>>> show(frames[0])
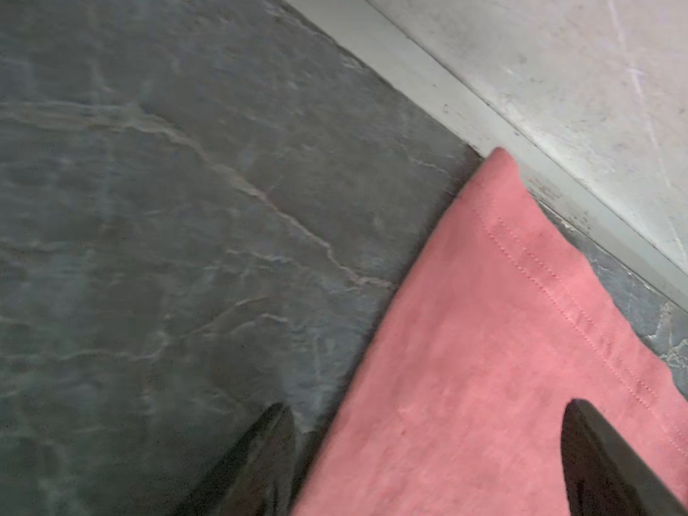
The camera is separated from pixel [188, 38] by 9.6 cm.
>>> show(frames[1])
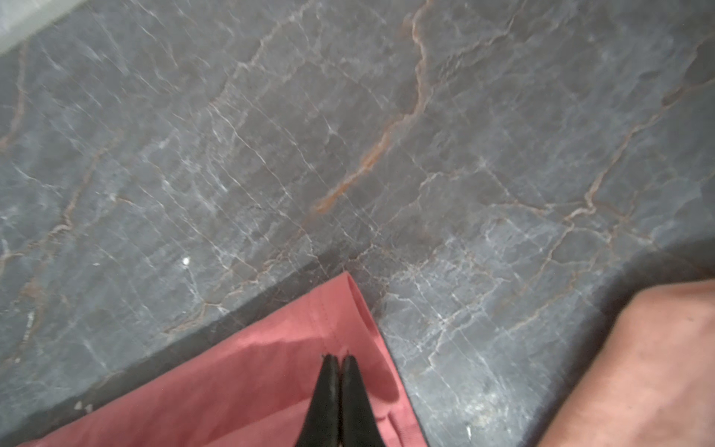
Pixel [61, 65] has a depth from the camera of 15.3 cm.
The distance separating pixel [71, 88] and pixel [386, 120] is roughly 19.1 cm.
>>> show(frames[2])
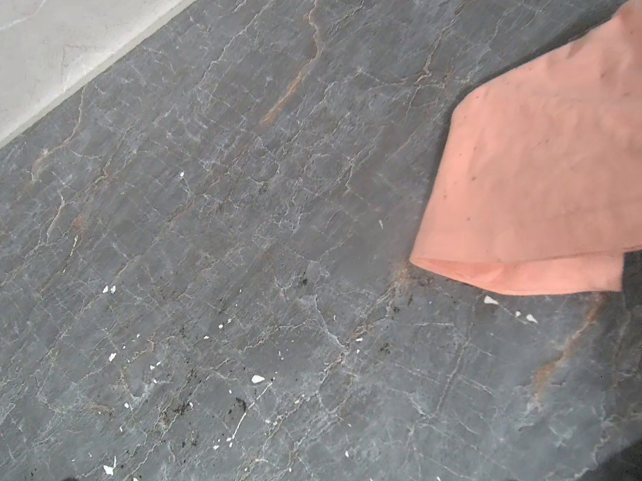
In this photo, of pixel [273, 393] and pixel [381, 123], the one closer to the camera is pixel [273, 393].
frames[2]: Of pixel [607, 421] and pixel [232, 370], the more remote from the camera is pixel [232, 370].
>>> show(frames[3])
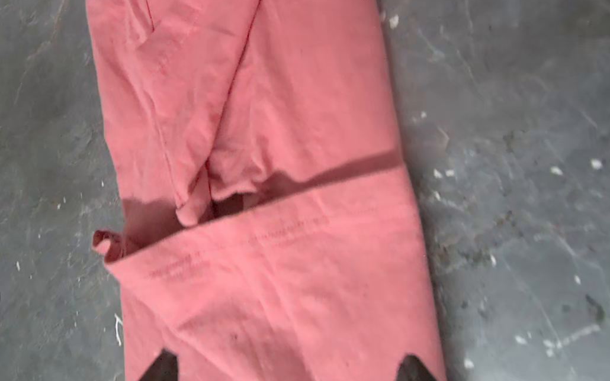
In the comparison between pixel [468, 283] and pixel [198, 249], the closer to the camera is pixel [468, 283].
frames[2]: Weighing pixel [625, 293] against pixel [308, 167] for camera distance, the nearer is pixel [625, 293].
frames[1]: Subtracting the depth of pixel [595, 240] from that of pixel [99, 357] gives 3.2 cm.
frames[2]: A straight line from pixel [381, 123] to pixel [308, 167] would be 6.4 cm long.
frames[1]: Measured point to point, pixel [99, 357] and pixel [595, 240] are 28.0 cm apart.
